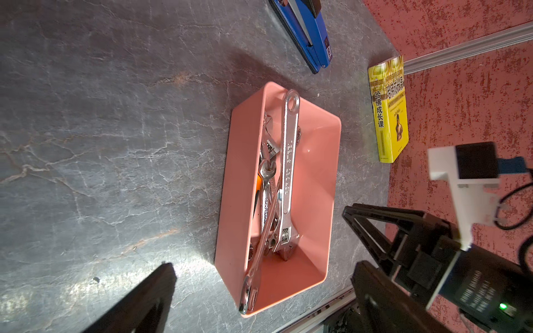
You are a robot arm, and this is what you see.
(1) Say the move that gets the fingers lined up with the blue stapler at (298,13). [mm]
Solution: Right by 56 mm, up by 157 mm
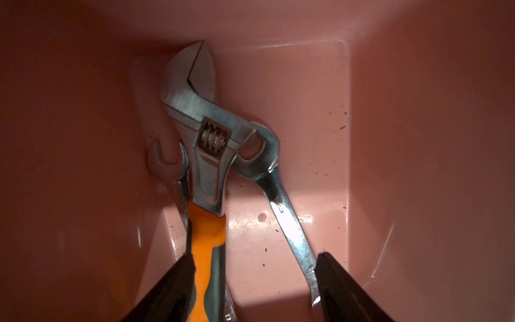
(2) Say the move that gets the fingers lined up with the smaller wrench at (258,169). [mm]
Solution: Right by 2 mm, up by 29 mm
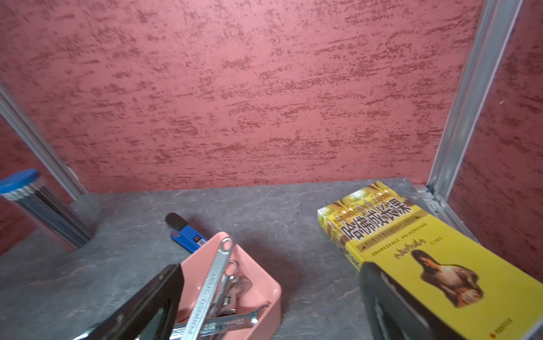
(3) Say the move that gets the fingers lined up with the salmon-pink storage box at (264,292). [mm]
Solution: Left by 7 mm, down by 225 mm
